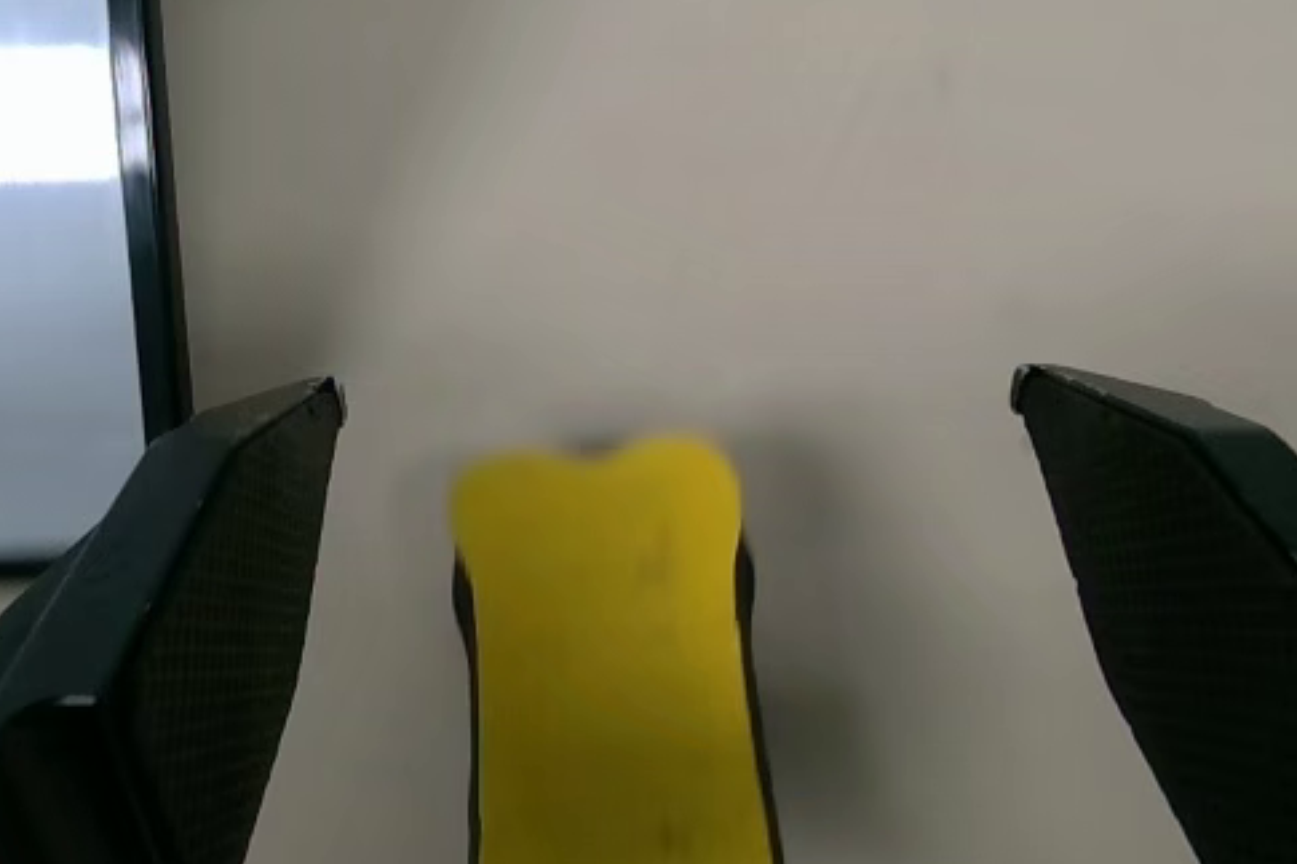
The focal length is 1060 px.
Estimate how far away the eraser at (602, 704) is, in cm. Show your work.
Physical size: about 2.9 cm
Endpoints: (472, 708), (756, 700)
Size in the image = sqrt((756 - 472)^2 + (708 - 700)^2) = 284 px
Distance = focal length * physical size / size in the image = 1060 * 2.9 / 284 = 10.8 cm
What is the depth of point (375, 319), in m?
0.148
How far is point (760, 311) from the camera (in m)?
0.146
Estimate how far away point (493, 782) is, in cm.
10.5
